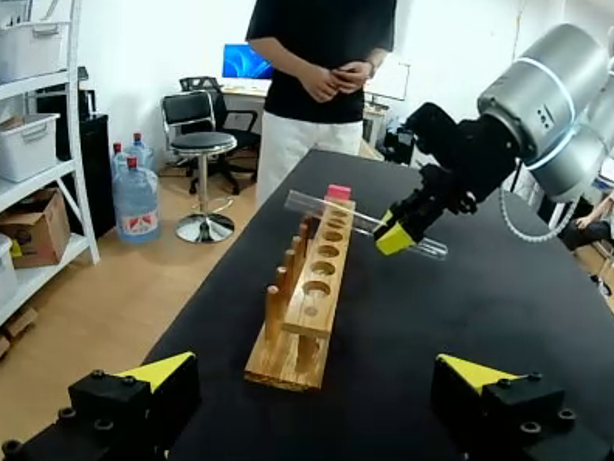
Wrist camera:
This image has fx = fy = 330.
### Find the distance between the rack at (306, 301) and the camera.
The depth is 24.7 cm.

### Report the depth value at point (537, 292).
The camera is 43.5 cm from point (537, 292).

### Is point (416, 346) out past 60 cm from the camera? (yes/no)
No.

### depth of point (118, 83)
Approximately 182.6 cm.

